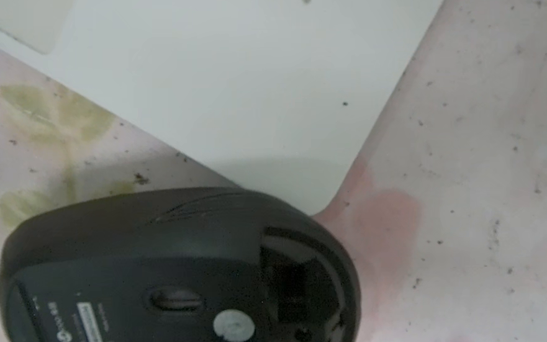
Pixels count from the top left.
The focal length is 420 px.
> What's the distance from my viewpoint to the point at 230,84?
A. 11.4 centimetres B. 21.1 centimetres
A
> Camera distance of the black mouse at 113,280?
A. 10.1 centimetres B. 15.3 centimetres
A
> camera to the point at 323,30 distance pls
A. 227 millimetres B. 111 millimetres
B
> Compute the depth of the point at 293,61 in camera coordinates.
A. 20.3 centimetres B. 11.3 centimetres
B
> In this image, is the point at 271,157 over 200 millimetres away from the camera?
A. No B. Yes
A
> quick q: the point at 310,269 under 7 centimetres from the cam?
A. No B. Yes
A
